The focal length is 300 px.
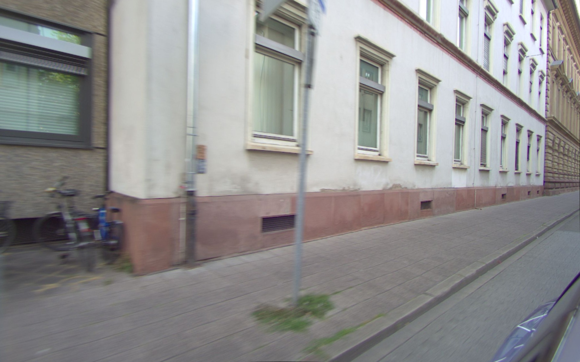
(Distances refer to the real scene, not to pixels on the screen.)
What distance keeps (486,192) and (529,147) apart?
354 inches

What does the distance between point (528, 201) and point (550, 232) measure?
381 inches

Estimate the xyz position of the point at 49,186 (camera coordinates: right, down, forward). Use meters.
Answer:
(-3.82, 0.15, 4.85)

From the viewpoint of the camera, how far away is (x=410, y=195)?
8616mm

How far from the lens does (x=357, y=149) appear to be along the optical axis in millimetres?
6973

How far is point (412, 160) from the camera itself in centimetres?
882

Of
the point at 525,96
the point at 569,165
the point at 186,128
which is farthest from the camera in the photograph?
the point at 569,165

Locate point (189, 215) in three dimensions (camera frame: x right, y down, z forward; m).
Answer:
(-1.37, 0.52, 4.25)

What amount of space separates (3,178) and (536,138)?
86.7 ft

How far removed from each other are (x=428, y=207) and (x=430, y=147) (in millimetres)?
1934

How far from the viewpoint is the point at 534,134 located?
1980 cm

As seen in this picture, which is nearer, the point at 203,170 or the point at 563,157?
the point at 203,170

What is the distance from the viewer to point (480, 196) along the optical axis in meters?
12.6

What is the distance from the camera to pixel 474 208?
11620 mm

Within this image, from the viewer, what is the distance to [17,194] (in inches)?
181

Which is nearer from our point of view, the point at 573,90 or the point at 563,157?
the point at 563,157

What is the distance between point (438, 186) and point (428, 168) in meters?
0.92

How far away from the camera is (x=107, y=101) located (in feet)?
18.2

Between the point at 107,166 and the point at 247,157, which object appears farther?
the point at 107,166

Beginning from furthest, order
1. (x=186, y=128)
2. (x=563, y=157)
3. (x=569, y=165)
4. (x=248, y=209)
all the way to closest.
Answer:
1. (x=569, y=165)
2. (x=563, y=157)
3. (x=248, y=209)
4. (x=186, y=128)

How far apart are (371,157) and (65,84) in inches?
248

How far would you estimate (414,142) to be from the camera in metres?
8.86

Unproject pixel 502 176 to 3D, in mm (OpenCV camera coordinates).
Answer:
(10816, -74, 14963)
